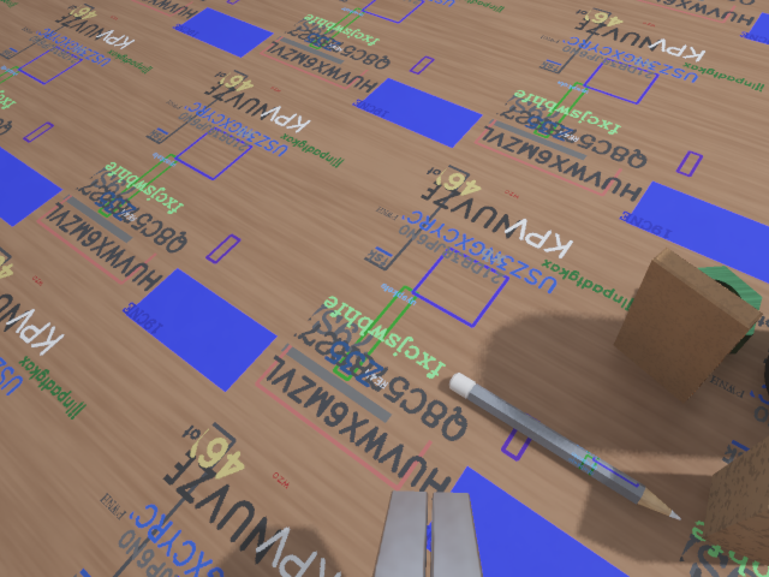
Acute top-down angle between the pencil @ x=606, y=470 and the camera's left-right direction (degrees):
38 degrees
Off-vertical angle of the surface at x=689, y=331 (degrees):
0 degrees
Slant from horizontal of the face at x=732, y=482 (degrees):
90 degrees
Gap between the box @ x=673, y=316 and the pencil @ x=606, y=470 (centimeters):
3.8 cm
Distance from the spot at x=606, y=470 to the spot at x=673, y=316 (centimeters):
5.9 cm
